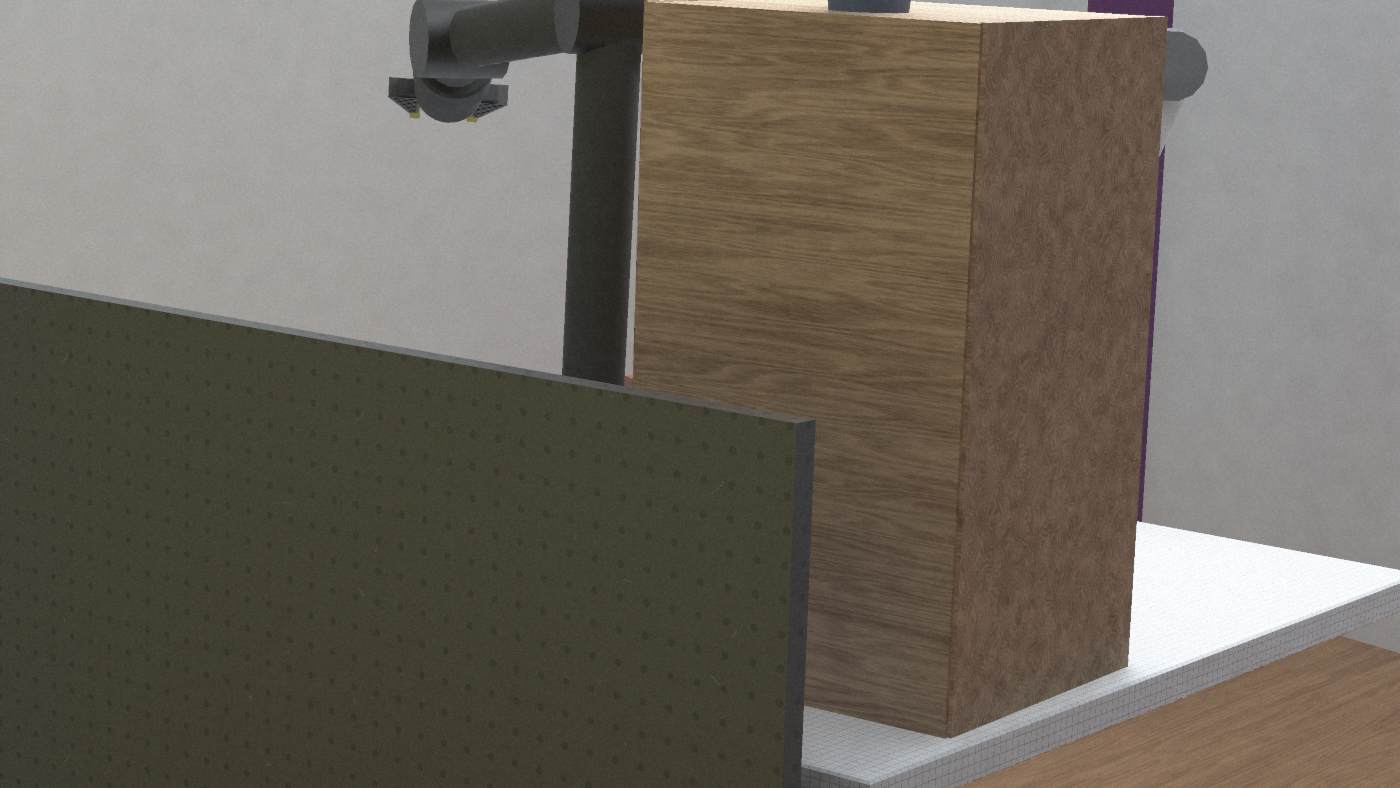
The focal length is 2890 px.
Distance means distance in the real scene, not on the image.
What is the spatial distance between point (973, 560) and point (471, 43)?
66.8cm

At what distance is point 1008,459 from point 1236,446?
12.887ft

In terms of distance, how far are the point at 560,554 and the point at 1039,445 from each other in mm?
377

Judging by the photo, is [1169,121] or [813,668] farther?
[1169,121]

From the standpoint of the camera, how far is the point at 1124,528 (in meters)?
2.205

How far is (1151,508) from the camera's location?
6.086m

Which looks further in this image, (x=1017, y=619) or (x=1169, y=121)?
(x=1169, y=121)

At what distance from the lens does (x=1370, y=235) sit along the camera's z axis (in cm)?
555.2

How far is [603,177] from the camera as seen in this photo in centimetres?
226.1

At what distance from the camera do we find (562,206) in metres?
5.578

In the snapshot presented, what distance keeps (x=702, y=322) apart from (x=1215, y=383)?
393.7cm

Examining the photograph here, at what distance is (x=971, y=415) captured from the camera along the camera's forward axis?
1997 mm

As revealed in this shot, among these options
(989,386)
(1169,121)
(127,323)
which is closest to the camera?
(989,386)

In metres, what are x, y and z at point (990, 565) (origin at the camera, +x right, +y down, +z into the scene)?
(0.206, 0.121, 2.046)

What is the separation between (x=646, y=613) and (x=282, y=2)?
344.6 cm

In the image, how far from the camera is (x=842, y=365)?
2.046m

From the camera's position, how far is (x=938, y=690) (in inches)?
79.95

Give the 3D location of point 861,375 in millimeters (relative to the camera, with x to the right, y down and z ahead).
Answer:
(114, -13, 2038)

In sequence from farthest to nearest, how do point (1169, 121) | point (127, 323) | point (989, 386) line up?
point (1169, 121), point (127, 323), point (989, 386)

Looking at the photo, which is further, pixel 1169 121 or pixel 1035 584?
pixel 1169 121

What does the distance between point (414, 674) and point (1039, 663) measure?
0.460 metres

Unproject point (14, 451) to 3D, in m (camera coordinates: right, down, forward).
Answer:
(-0.541, 0.045, 2.279)

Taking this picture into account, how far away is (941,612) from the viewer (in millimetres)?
2021
